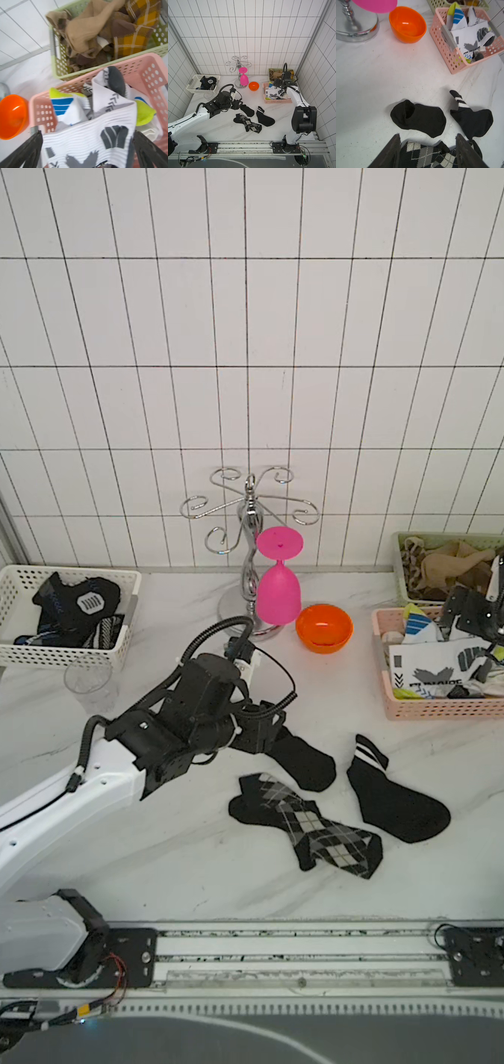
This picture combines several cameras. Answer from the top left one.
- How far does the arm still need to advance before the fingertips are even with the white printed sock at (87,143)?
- 1.9 in
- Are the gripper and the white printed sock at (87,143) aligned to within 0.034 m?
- nope
